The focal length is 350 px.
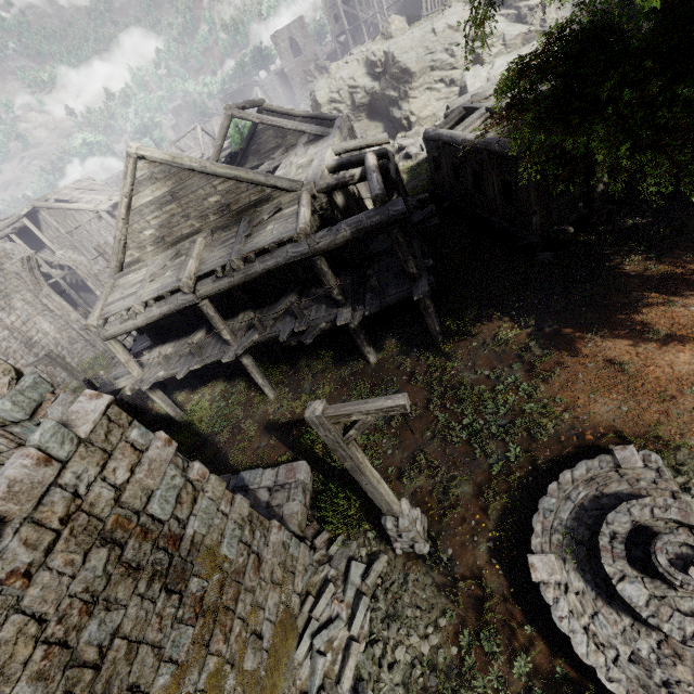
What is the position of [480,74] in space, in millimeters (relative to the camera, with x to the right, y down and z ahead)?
(9371, -19084, 24281)

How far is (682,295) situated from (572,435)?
4.96 meters

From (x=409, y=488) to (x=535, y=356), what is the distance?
5.04 meters

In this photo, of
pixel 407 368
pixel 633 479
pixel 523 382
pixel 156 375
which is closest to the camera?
pixel 633 479

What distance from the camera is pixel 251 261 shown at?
1059 centimetres

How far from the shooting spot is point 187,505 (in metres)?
5.53

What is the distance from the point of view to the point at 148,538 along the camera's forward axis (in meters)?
4.81

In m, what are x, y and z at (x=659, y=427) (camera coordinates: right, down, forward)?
(6.48, 1.67, 7.18)

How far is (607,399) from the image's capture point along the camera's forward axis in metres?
8.02

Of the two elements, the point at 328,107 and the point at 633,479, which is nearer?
the point at 633,479

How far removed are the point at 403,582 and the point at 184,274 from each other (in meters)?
10.3

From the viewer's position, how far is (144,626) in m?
4.46

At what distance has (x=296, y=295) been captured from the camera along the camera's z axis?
1270 centimetres

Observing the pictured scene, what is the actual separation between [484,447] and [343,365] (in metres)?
6.03

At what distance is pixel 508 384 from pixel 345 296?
5.39 m

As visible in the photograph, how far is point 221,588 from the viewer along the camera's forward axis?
5707mm

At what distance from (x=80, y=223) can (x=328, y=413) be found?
38.6 m

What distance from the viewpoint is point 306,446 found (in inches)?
433

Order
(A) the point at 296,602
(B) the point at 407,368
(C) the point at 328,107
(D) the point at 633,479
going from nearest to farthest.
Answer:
1. (D) the point at 633,479
2. (A) the point at 296,602
3. (B) the point at 407,368
4. (C) the point at 328,107

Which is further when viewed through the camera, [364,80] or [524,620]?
[364,80]

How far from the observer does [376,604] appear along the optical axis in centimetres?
734

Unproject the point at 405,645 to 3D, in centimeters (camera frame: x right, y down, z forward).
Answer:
(111, 572, 664)

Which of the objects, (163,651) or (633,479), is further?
(633,479)
